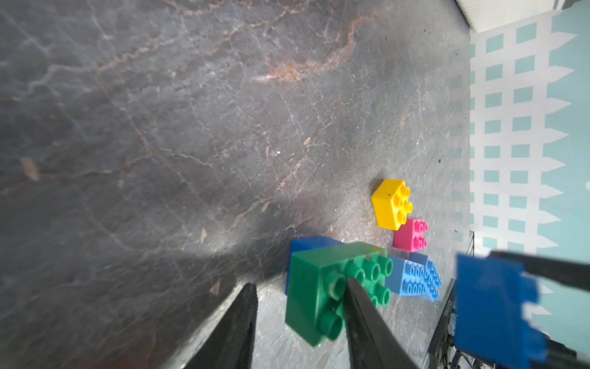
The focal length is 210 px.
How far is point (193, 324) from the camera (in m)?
0.088
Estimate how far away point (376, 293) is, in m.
0.116
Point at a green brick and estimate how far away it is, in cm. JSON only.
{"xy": [320, 271], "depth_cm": 8.8}
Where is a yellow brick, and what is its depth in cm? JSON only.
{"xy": [392, 206], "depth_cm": 17.8}
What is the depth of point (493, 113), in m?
0.511
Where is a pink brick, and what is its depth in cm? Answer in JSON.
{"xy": [408, 237], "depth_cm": 21.5}
